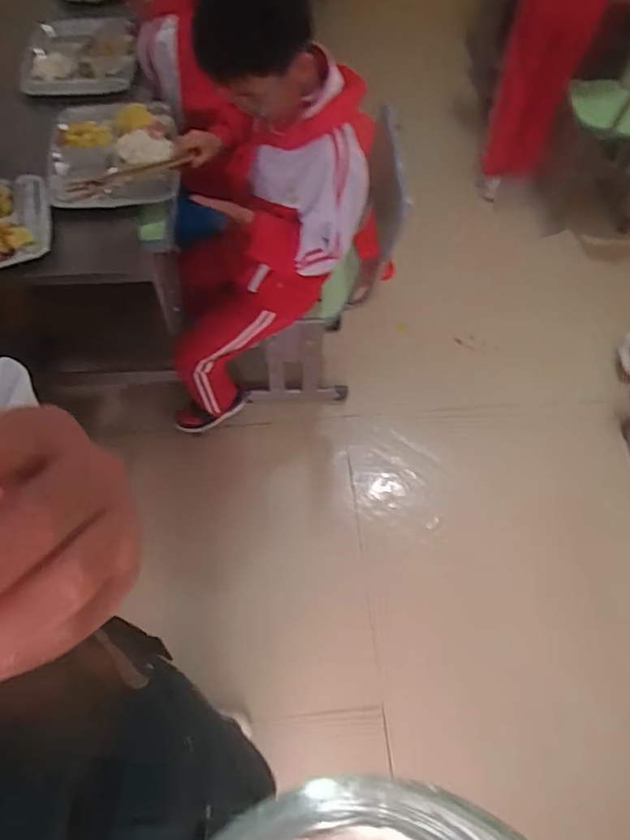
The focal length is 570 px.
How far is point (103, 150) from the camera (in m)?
1.150
